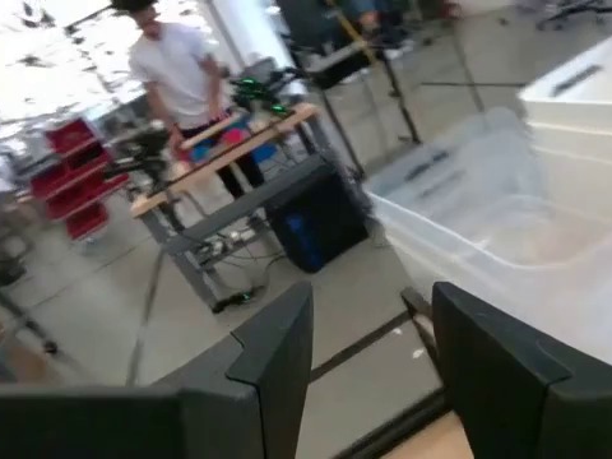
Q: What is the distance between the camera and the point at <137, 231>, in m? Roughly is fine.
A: ~5.2 meters
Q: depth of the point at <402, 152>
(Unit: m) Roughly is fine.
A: ~3.0 meters
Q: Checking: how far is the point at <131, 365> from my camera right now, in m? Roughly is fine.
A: ~2.6 meters
